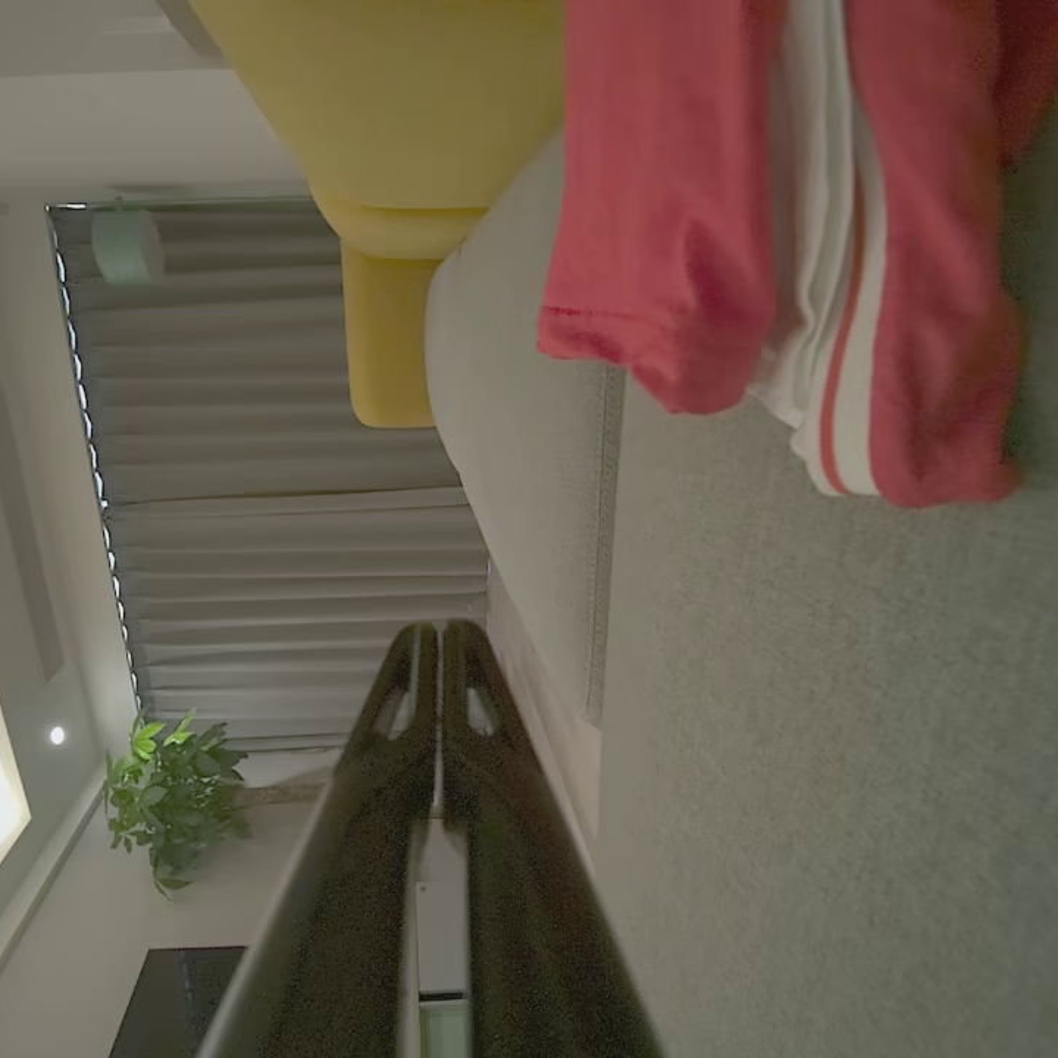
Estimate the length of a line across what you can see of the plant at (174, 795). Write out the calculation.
Actual span ~ 72.9 cm
Endpoints: (170, 732), (180, 887)
Span in pixels = sqrt((180 - 170)**2 + (887 - 732)**2) = 155 px
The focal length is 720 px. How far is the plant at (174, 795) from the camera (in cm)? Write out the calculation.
Depth = focal length * actual span / span in pixels = 720 * 72.9 / 155 = 338.6 cm
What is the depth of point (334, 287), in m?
3.47
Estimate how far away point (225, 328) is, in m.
3.52
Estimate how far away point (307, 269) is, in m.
3.44
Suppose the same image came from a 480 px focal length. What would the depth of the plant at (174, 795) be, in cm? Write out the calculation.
Depth = focal length * actual span / span in pixels = 480 * 72.9 / 155 = 225.8 cm
